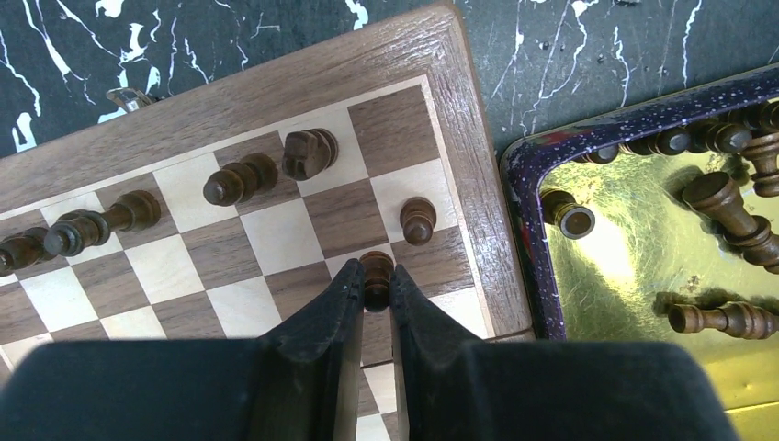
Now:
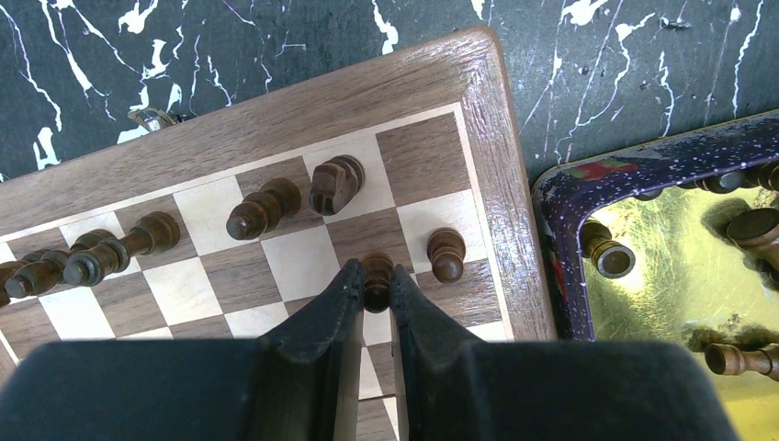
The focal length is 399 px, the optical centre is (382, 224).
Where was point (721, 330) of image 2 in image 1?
[682, 292]
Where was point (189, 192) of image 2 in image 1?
[169, 170]
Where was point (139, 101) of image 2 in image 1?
[117, 84]
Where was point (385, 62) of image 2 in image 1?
[354, 37]
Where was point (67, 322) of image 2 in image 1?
[50, 305]
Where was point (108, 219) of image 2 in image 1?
[89, 199]
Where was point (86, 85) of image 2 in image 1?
[65, 70]
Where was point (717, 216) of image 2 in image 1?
[673, 182]
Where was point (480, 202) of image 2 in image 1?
[449, 171]
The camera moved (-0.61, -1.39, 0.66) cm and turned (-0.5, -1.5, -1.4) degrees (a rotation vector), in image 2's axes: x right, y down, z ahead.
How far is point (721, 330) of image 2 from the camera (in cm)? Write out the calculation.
In image 1: (682, 292)
Lens distortion: small
Corrected for the turn = (682, 292) rotated by (0.5, 1.5, 1.4) degrees = (696, 297)
Shift in y = 297 − 330 = -33 px
Pixels from centre = 297 − 224 = 73 px
Depth = (focal length × move down − pixels from centre × move ahead) / shift = (399 × (-1.39) − 73 × 0.66) / (-33) = (-554.61 − 48.18) / (-33) = -602.79 / (-33) = 18.3 cm
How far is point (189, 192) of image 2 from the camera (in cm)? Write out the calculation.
In image 1: (169, 170)
Lens distortion: small
Corrected for the turn = (169, 170) rotated by (0.5, 1.5, 1.4) degrees = (183, 162)
Shift in y = 162 − 192 = -30 px
Pixels from centre = 162 − 224 = -62 px
Depth = (focal length × move down − pixels from centre × move ahead) / shift = (399 × (-1.39) − (-62) × 0.66) / (-30) = (-554.61 − (-40.92)) / (-30) = -513.69 / (-30) = 17.1 cm
